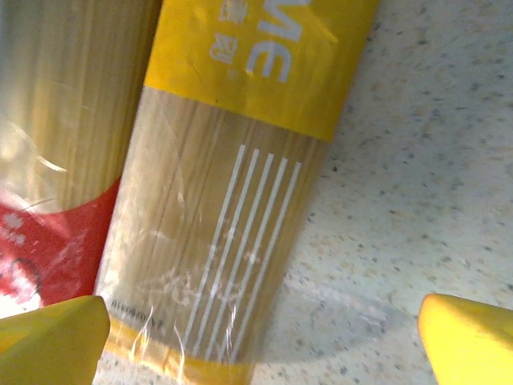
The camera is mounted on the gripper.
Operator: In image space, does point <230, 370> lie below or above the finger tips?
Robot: In the 2D image, point <230, 370> is below the finger tips.
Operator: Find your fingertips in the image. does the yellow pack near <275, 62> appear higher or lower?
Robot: The yellow pack near <275, 62> is higher in the image.
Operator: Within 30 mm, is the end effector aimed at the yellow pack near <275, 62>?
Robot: Nope
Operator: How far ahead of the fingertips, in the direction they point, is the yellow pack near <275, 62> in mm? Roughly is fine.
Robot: In the pointing direction, the distance still to close between the jaws and the yellow pack near <275, 62> is 54 mm.
